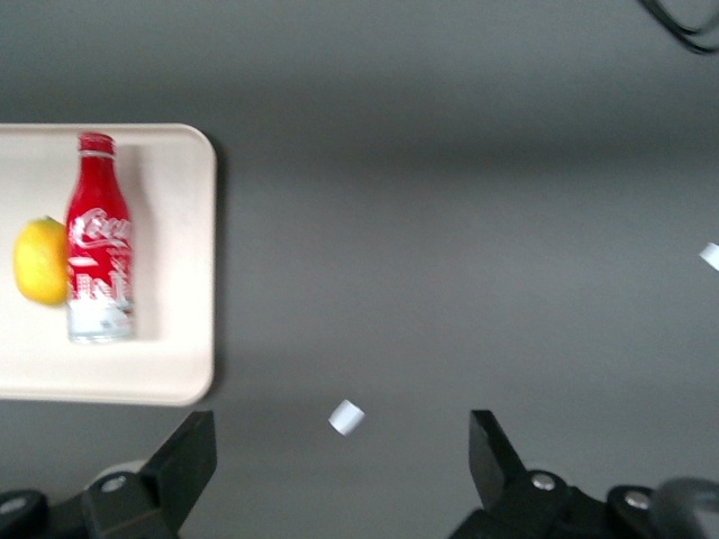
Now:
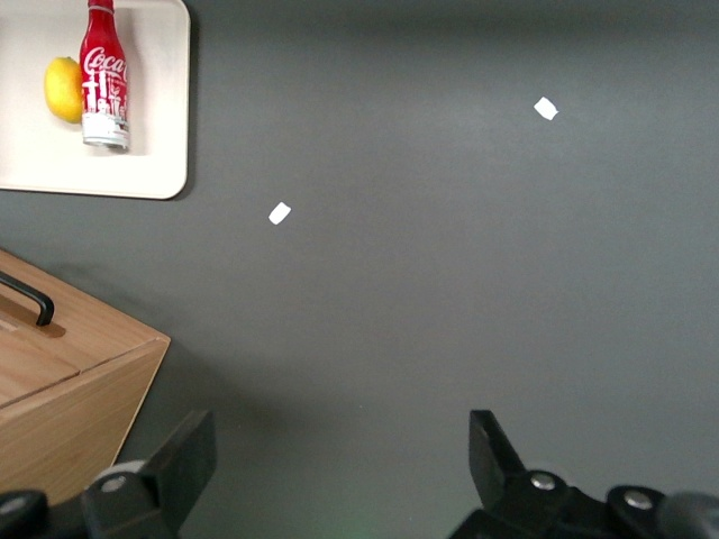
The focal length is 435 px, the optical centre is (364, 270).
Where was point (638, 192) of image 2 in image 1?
out of view
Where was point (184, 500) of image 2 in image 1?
on the gripper
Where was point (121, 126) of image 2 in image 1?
[125, 311]
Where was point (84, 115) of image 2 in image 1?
[72, 301]
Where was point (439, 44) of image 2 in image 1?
[561, 177]
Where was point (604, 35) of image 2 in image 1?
out of view
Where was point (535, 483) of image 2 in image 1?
on the gripper
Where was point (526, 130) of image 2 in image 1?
[689, 289]
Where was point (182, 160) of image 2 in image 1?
[207, 346]
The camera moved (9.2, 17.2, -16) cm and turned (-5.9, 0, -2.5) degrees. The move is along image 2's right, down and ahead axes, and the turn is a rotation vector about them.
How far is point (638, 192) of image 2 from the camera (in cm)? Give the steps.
Match in image 1: out of view, so can't triangulate
Estimated depth: about 56.3 cm
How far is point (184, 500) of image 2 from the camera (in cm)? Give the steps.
Match in image 1: it moves with the camera, so can't triangulate
Estimated depth: about 11.8 cm
